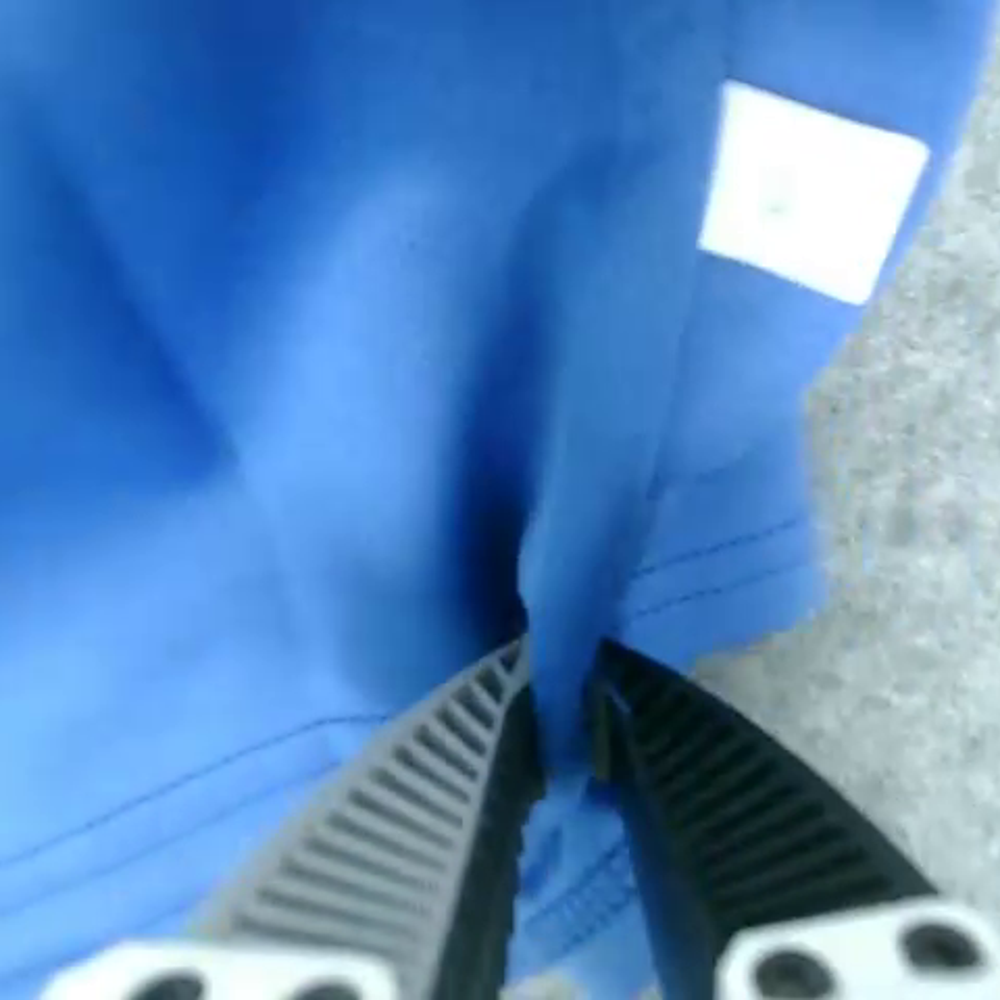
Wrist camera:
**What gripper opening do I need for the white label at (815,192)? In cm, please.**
approx. 3.1 cm

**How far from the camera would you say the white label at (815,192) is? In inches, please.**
approx. 5.7 in

